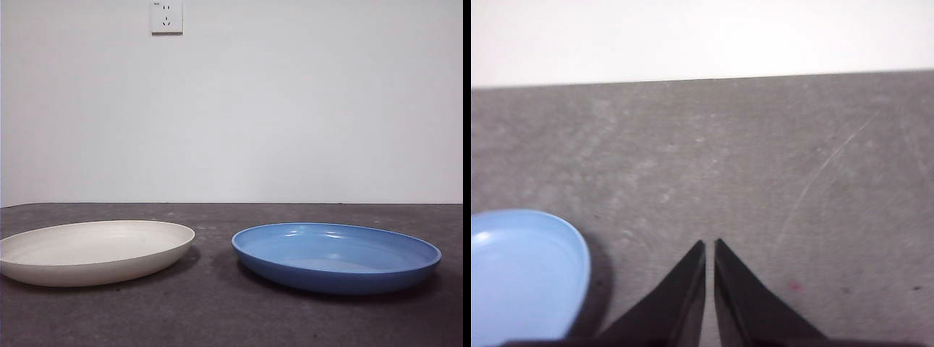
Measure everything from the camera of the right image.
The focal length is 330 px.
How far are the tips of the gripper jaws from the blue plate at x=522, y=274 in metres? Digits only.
0.234
